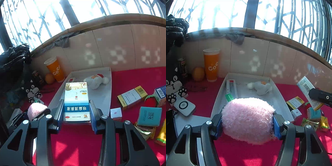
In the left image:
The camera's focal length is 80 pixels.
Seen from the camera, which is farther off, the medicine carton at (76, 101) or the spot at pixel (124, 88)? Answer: The spot at pixel (124, 88), by depth.
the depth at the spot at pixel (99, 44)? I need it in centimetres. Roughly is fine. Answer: I'd estimate 36 cm.
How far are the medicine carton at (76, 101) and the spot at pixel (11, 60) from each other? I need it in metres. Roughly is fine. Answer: It's about 0.52 m.
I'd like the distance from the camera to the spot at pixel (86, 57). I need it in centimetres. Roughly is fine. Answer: About 43 cm.
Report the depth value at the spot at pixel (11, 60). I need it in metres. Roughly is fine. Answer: Depth: 0.33 m.
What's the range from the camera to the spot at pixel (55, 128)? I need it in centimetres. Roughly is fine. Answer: 6 cm or so.
